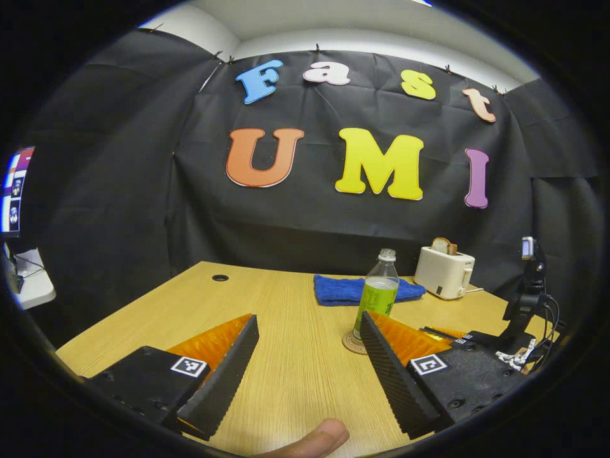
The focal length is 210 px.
The point at x=164, y=154 lies at a distance from the green label near x=377, y=292 of about 892 mm.
Between the small round coaster near x=352, y=344 and the point at x=157, y=253, the one closer to the camera is the small round coaster near x=352, y=344.
In this image, the depth of the green label near x=377, y=292 is roughly 276 mm.
The distance from the camera to the point at x=164, y=154 is 632 mm.
A straight line from the folded blue towel near x=345, y=289 to the small round coaster near x=352, y=344 would be 228 mm long.
The front-to-back separation from the pale wood-grain counter near x=295, y=356 back to the folded blue towel near x=345, y=289 is 255 mm.
